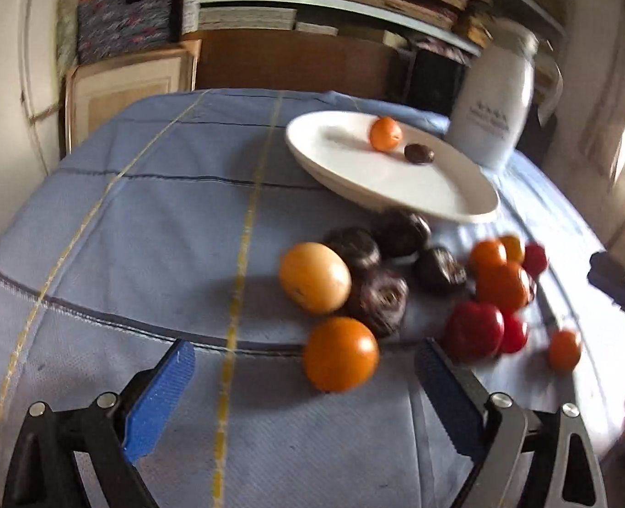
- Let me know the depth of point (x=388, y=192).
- Around 27.8 cm.
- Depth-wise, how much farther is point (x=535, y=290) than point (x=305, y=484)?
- Around 9.7 cm.
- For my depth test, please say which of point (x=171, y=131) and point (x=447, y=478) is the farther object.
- Point (x=171, y=131).
